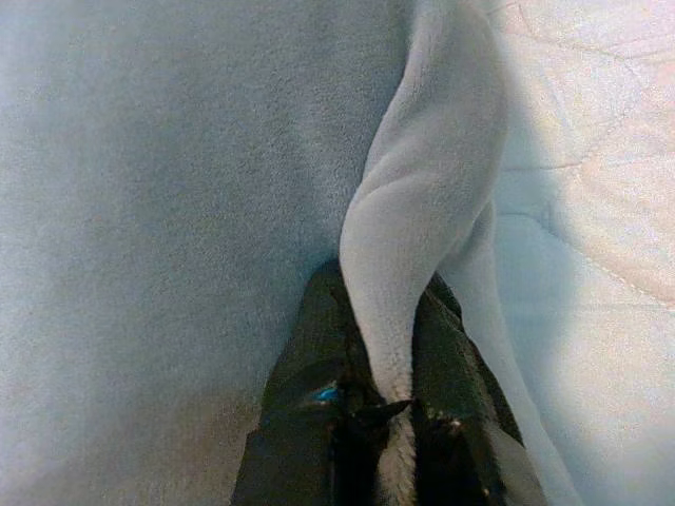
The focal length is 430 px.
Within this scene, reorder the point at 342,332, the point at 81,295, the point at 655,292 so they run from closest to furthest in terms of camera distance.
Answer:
the point at 342,332
the point at 81,295
the point at 655,292

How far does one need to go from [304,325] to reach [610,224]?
15.1 centimetres

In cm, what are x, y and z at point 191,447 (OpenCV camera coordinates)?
(-2.7, 3.8, 8.1)

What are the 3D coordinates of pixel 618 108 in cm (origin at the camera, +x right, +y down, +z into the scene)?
(12.6, -6.2, 18.7)

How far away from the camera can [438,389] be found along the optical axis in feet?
0.198

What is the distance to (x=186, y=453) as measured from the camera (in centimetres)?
8.0

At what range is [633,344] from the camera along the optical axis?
0.145 m

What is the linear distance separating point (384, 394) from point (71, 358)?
0.216 feet

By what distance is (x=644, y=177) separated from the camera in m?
0.168

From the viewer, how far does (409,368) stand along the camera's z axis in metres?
0.063

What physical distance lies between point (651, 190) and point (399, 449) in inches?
6.45

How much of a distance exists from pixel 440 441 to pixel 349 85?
7.4 cm

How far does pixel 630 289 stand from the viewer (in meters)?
0.153

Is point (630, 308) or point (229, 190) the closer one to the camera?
point (229, 190)

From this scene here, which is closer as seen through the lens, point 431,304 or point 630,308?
point 431,304

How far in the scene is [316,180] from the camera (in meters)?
0.093

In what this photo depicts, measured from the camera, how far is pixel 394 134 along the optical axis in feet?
0.296

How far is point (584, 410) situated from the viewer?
14.3 cm

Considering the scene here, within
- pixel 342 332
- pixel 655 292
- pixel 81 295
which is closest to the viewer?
pixel 342 332

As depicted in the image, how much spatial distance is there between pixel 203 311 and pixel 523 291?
0.132 meters

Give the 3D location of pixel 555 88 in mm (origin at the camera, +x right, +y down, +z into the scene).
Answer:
(109, -79, 209)

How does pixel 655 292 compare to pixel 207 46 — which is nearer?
pixel 207 46
